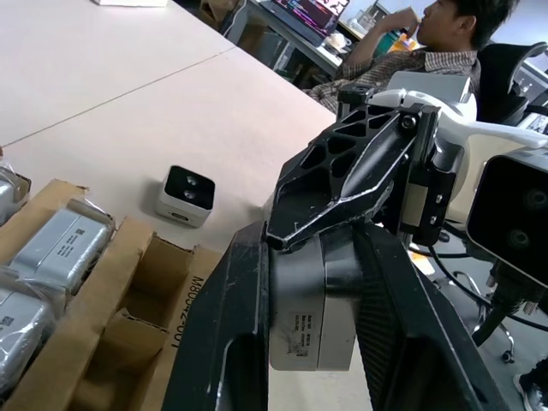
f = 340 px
Measured from the camera, the surface at (410, 272) is 7.0 centimeters away.
From the viewpoint of this photo, the surface at (392, 61) is 104.5 centimeters away.
distance from the surface at (293, 184) to the surface at (400, 275) is roughly 3.3 centimeters
